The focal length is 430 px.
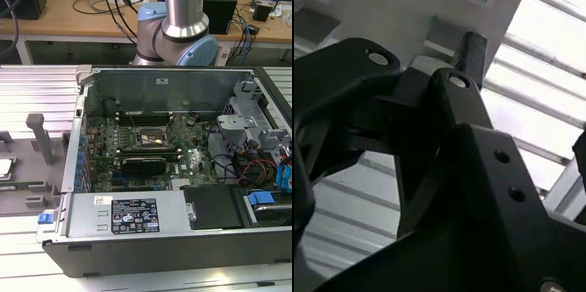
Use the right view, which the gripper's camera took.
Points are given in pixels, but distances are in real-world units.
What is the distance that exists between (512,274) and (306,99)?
0.166 feet

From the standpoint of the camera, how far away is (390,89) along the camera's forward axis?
0.11 m

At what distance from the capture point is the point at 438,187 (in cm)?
9.4

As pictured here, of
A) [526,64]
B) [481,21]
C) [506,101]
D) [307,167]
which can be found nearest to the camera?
[307,167]

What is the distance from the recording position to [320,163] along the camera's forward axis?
3.92 inches

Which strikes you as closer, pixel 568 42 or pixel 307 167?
pixel 307 167

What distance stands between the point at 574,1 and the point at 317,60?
0.23 meters

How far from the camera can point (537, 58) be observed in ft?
1.00

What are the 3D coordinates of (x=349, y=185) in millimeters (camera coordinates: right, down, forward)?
(-80, 35, 413)

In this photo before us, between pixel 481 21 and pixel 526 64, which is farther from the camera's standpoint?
pixel 526 64

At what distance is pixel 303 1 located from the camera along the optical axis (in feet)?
0.98

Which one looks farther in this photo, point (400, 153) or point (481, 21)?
point (481, 21)

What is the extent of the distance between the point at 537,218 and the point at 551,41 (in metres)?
0.24

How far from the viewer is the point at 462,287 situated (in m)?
0.07

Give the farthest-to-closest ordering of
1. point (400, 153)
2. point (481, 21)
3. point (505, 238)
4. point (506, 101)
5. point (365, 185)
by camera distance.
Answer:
1. point (365, 185)
2. point (506, 101)
3. point (481, 21)
4. point (400, 153)
5. point (505, 238)

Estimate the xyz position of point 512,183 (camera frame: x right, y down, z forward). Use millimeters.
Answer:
(13, 7, 79)

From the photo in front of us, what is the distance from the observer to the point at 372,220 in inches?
17.14

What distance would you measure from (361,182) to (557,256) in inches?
13.83

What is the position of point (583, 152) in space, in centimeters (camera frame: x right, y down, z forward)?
(4.9, 0.2, 14.3)

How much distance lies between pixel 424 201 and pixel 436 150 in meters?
0.01

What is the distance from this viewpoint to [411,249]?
0.07m

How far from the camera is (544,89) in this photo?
31.9 centimetres

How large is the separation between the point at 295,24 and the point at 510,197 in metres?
0.25
